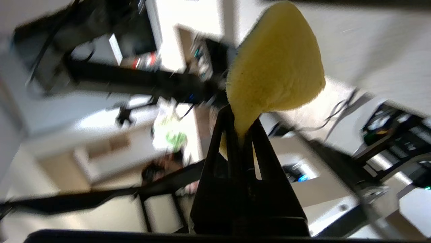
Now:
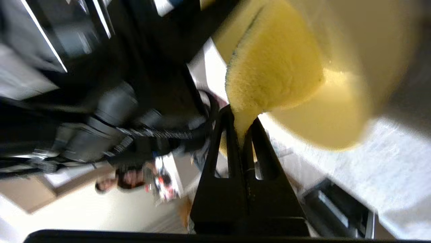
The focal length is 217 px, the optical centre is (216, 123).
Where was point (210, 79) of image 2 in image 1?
[239, 36]
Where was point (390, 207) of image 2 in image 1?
[352, 76]
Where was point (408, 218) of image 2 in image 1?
[361, 77]
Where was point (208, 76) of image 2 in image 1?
[237, 34]
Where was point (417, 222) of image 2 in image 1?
[366, 77]
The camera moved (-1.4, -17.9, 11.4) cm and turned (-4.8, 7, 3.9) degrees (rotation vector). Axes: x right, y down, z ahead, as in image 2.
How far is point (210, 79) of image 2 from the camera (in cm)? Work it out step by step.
Same point in image 1: (239, 36)
Lens distortion: small
Without the rotation = (239, 36) rotated by (4.8, -7, -3.9) degrees = (206, 14)
Disparity in y = 14 − 79 = -65 px
Pixels from centre = 14 − 123 = -109 px
Depth = (focal length × move down − pixels from centre × move ahead) ÷ disparity = (217 × (-17.9) − (-109) × 11.4) ÷ (-65) = (-3884.3 − (-1242.6)) ÷ (-65) = -2641.7 ÷ (-65) = 40.6 cm
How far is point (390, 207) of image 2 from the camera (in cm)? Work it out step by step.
Same point in image 1: (352, 76)
Lens distortion: small
Without the rotation = (352, 76) rotated by (4.8, -7, -3.9) degrees = (316, 52)
Disparity in y = 52 − 207 = -155 px
Pixels from centre = 52 − 123 = -71 px
Depth = (focal length × move down − pixels from centre × move ahead) ÷ disparity = (217 × (-17.9) − (-71) × 11.4) ÷ (-155) = (-3884.3 − (-809.4)) ÷ (-155) = -3074.9 ÷ (-155) = 19.8 cm
